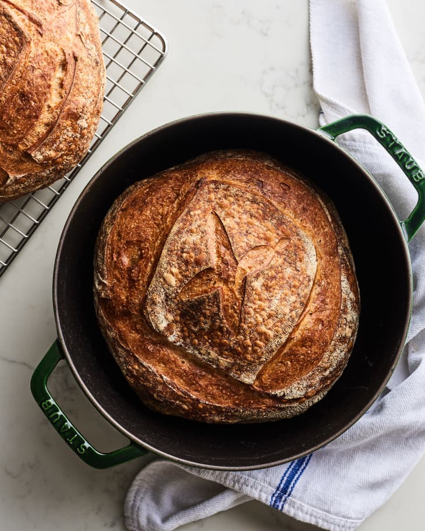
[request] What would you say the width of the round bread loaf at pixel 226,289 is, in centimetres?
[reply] About 20.4 centimetres.
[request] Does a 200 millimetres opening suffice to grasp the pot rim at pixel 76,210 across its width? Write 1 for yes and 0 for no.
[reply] 0
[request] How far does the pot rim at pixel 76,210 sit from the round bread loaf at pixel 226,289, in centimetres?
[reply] About 12.6 centimetres.
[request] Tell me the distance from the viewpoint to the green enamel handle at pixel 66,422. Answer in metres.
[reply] About 0.569 metres.
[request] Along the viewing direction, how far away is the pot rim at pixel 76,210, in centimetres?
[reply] About 56.8 centimetres.
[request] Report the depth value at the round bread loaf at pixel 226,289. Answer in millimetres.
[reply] About 555 millimetres.
